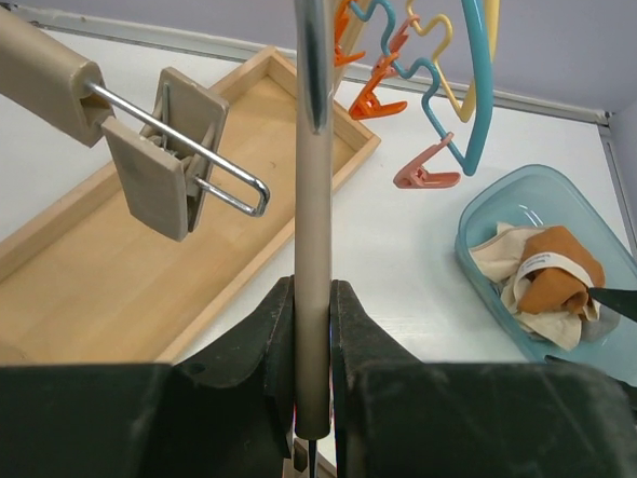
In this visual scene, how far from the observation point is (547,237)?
624 millimetres

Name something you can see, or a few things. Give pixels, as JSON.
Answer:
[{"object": "grey hanger bar", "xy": [313, 137]}, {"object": "beige clip", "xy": [168, 169]}]

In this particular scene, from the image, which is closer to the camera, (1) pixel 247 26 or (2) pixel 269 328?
(2) pixel 269 328

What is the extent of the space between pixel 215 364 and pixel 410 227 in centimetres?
63.7

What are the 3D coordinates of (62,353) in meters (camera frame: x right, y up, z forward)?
(-0.307, -0.137, 0.511)

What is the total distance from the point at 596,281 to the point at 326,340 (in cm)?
64.5

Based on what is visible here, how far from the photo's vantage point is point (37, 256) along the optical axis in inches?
21.27

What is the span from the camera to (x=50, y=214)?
517 mm

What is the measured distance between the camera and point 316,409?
11.9cm

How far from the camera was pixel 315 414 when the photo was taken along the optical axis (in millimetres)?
118

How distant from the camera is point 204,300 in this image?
1.869 feet

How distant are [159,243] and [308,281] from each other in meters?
0.509

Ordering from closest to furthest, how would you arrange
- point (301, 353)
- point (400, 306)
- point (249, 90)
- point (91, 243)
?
point (301, 353), point (91, 243), point (400, 306), point (249, 90)

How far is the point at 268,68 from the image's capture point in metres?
0.699

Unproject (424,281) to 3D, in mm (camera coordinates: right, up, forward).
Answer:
(168, -66, 661)

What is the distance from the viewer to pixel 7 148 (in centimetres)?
58.3

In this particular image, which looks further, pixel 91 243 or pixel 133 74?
pixel 133 74

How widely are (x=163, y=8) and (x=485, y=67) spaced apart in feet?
2.081
